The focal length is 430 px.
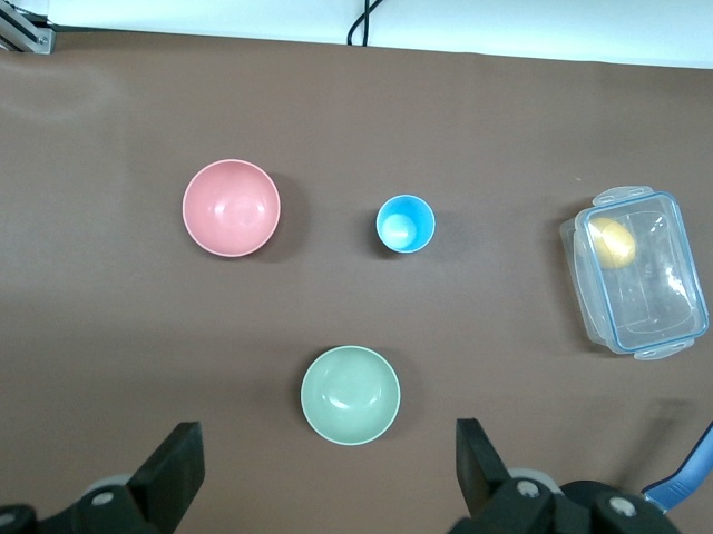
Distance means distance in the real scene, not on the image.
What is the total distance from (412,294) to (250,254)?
0.247 m

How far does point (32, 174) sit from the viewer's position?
25.17 inches

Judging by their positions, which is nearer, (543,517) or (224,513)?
(543,517)

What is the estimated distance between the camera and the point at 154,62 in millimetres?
649

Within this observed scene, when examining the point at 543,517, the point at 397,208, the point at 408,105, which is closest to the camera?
the point at 543,517

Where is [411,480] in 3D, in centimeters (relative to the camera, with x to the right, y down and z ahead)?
(7.6, 30.8, 62.3)

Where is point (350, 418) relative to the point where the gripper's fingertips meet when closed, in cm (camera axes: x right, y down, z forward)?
(-0.2, 15.2, 44.4)

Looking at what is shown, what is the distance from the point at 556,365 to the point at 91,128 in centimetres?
77.9

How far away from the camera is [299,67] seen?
651 millimetres

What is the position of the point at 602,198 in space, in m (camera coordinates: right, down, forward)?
(0.346, -0.100, 0.609)

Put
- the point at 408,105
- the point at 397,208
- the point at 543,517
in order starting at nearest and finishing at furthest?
the point at 543,517 < the point at 397,208 < the point at 408,105

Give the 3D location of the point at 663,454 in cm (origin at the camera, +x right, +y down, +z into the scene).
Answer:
(44.7, 27.4, 62.8)

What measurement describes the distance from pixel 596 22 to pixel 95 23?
0.768 meters

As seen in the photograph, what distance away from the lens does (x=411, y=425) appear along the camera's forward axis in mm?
628

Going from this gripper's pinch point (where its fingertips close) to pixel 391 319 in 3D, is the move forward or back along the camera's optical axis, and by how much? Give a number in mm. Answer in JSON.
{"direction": "forward", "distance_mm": 471}

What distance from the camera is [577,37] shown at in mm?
656

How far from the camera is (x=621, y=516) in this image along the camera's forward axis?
0.092 metres

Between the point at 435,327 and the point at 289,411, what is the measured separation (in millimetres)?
246

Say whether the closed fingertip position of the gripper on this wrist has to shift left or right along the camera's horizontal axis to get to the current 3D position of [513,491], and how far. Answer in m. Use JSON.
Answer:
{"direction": "right", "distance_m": 0.048}

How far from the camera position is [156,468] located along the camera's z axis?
0.385 feet

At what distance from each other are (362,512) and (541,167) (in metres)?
0.574

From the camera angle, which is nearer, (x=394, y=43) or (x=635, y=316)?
(x=635, y=316)

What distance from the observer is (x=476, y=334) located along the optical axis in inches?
24.96

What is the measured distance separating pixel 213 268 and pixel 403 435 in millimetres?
371

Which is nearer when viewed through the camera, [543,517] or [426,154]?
[543,517]

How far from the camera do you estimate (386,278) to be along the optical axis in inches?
25.08

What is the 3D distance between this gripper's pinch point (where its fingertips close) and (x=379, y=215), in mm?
440
